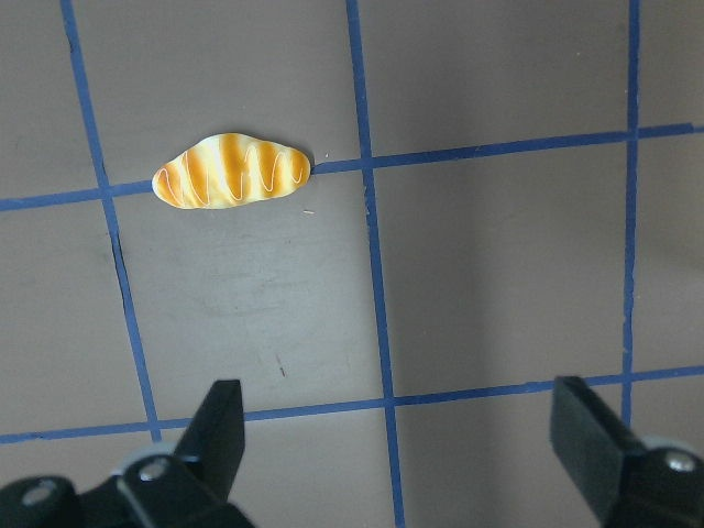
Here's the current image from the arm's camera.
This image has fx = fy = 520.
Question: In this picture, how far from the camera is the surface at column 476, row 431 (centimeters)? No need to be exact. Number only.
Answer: 53

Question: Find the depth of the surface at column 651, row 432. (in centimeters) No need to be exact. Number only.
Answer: 53

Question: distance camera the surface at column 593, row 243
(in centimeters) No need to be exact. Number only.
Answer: 48

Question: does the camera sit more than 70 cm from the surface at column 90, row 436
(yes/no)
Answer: no

